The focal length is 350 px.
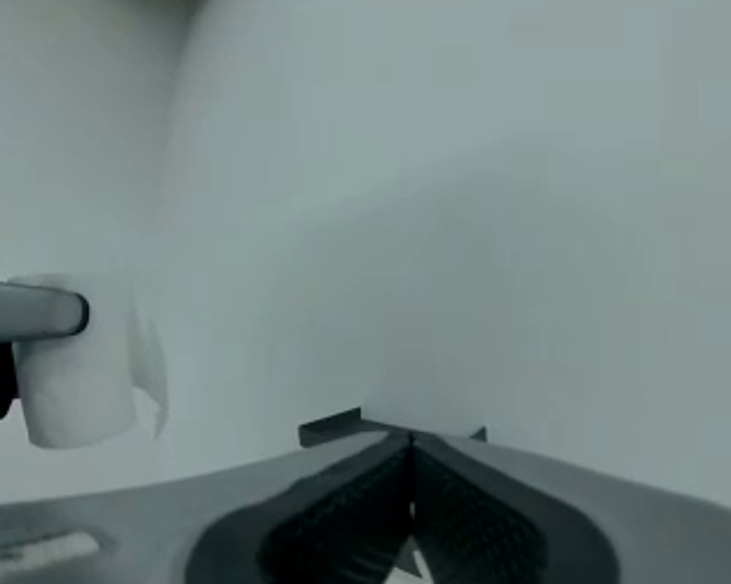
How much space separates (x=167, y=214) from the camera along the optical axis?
105.1 centimetres

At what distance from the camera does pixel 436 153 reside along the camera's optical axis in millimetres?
388

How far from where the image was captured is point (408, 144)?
41.7 cm

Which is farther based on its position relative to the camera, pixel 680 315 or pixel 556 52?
pixel 556 52

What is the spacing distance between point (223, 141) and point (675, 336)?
36.21 inches

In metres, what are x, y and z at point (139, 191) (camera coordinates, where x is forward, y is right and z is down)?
(1.147, -0.820, -0.346)

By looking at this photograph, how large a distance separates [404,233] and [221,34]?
1.04 meters

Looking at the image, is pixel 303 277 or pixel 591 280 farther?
pixel 303 277

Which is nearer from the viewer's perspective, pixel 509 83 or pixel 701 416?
pixel 701 416

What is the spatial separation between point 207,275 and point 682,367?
33.65 inches

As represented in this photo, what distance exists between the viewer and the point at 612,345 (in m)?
0.26

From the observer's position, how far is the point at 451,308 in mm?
372

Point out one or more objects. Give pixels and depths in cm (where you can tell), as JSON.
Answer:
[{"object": "roll", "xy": [83, 367]}, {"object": "black wall holder", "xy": [333, 428], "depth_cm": 39.2}]

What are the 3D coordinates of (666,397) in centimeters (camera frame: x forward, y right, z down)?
(22.9, 24.4, 9.3)

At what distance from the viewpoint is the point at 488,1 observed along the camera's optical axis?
338 millimetres

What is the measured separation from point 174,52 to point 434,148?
150.0 centimetres

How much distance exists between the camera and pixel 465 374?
35.8cm

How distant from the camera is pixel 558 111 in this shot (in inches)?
11.44
